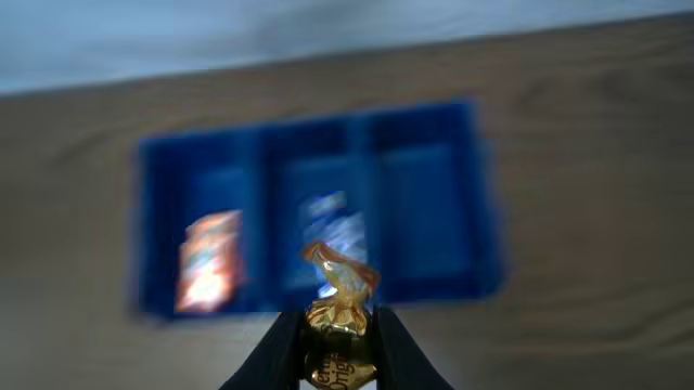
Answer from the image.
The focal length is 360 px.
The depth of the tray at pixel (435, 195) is 368mm.
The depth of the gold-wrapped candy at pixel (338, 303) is 88mm.
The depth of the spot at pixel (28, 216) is 403mm.
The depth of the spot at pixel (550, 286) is 339mm.
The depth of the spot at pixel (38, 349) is 363mm.
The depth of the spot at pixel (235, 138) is 334mm.
